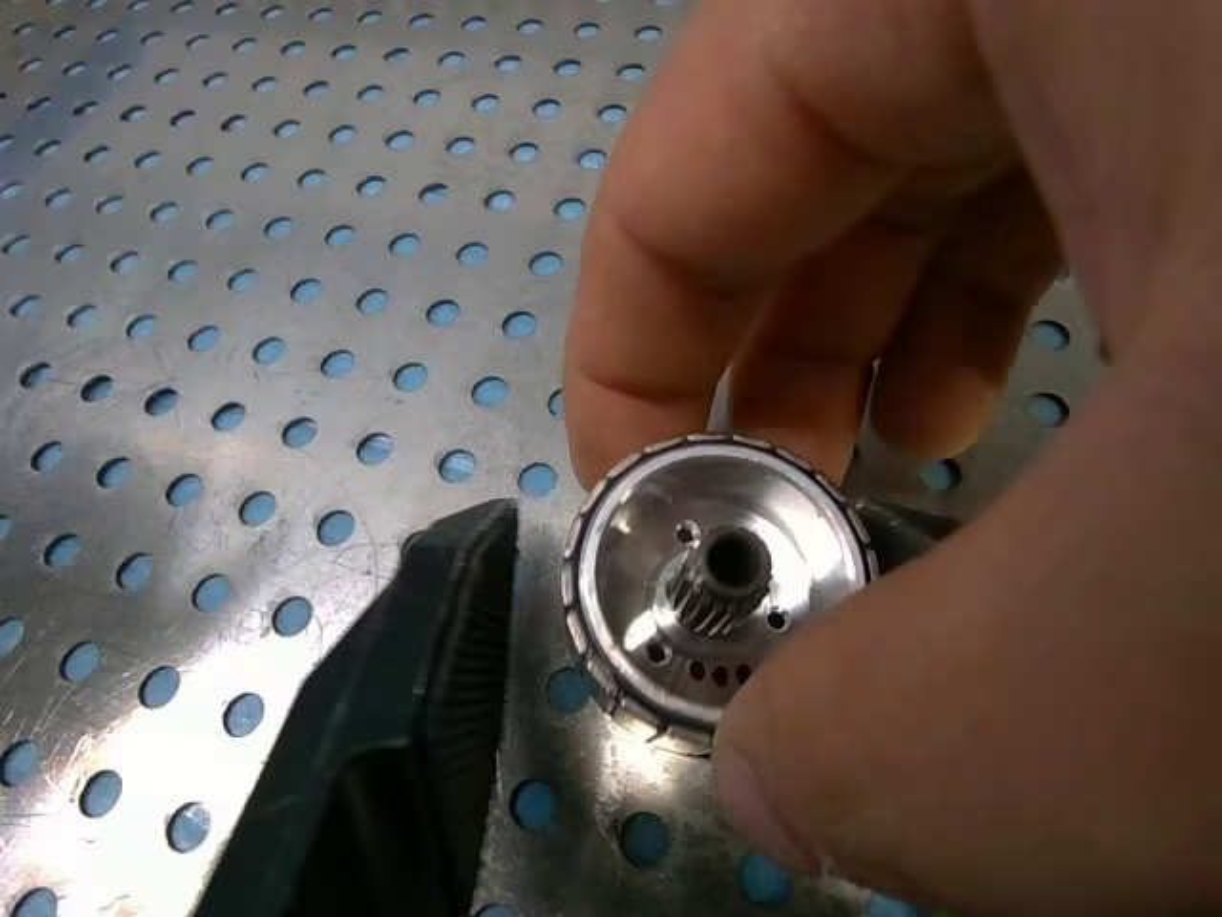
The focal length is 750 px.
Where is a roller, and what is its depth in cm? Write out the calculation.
Position in the image: (718, 600)
Edge pixels: (589, 670), (806, 466)
Span in pixels = sqrt((806 - 589)^2 + (670 - 466)^2) = 298 px
Real span: about 3.8 cm
Depth = focal length * real span / span in pixels = 750 * 3.8 / 298 = 9.6 cm
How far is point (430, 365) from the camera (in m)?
0.133
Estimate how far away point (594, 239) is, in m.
0.088
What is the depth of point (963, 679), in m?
0.044
